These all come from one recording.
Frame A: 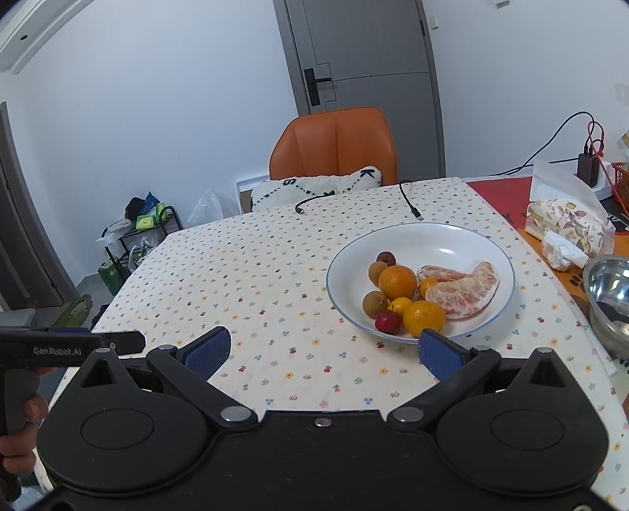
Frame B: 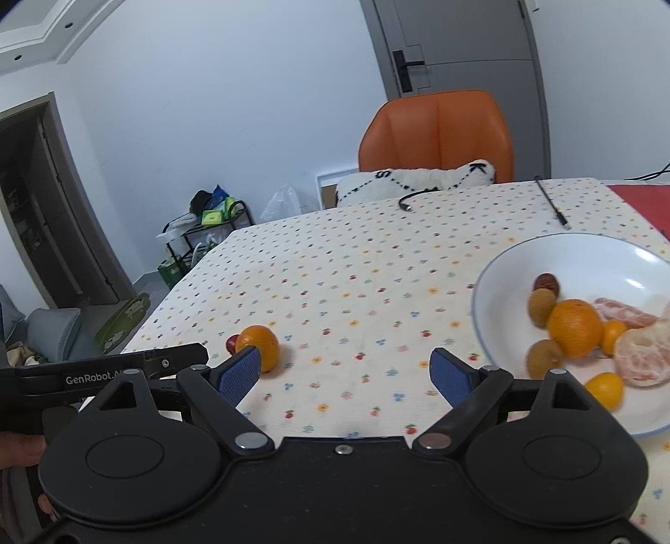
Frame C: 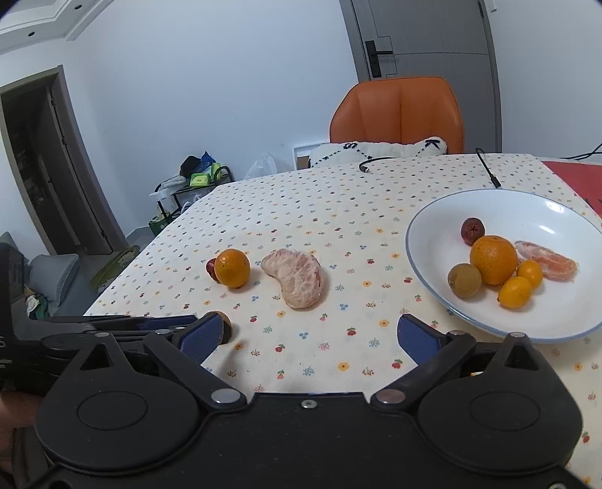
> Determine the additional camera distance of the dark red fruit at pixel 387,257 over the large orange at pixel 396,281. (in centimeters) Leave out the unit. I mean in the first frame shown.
5.8
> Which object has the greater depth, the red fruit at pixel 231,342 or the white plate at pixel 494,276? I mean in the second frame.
red fruit
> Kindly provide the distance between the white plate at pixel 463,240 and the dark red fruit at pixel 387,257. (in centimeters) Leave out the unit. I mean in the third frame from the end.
10.4
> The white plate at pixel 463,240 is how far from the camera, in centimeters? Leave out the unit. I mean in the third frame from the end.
34.6
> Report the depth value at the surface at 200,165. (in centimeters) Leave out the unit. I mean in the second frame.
182.9
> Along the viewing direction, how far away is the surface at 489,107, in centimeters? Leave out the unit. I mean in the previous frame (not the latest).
69.4
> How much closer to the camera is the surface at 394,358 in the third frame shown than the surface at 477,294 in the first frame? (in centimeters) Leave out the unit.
8.6
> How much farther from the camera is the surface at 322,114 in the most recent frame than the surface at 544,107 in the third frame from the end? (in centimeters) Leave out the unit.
92.9
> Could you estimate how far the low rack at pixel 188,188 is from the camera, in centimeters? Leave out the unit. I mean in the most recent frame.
185.4
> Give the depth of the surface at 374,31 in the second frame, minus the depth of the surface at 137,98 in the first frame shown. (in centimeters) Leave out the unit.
-22.9
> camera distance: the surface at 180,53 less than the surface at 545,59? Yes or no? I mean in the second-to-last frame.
no
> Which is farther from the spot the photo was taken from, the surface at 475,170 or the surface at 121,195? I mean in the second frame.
surface at 121,195
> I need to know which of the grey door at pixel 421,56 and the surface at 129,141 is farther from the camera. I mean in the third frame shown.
surface at 129,141
